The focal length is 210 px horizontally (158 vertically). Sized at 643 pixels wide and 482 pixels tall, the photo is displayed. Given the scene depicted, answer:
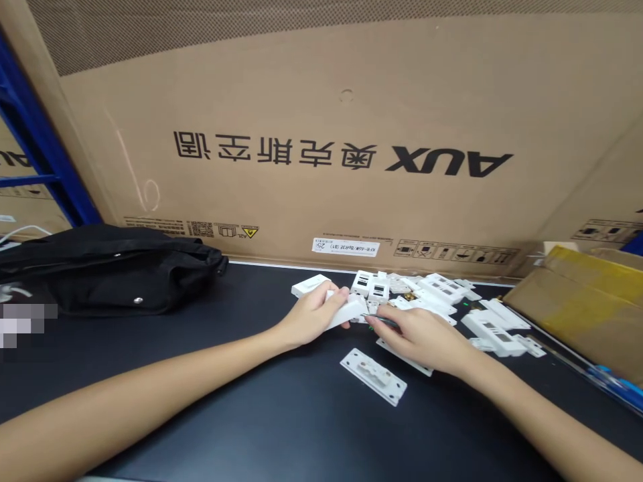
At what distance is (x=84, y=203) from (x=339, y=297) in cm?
55.8

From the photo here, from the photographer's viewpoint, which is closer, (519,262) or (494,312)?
(494,312)

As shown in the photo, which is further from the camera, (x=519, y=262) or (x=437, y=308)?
(x=519, y=262)

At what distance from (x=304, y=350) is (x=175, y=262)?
0.260 metres

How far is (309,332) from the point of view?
10.53 inches

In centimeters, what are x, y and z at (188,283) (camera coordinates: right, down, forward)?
(-21.2, 9.0, 32.0)

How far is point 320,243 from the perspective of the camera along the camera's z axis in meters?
0.468

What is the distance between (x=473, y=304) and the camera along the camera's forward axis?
454 mm

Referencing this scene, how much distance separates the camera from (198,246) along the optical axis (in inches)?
13.19

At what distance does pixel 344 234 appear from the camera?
46.2 cm

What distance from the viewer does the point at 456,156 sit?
37.4 centimetres

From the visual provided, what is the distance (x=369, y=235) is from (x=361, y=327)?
0.763 ft

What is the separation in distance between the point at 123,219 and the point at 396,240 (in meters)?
0.595

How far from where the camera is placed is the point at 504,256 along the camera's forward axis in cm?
50.4

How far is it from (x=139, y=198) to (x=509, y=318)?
77.4 centimetres

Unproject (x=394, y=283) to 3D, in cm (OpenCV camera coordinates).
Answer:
(15.7, 12.3, 47.9)

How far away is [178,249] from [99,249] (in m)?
0.108

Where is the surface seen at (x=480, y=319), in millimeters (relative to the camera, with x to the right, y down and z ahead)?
(265, 174, 386)

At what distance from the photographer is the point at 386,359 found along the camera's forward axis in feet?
1.019

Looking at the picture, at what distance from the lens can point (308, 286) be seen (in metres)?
0.387
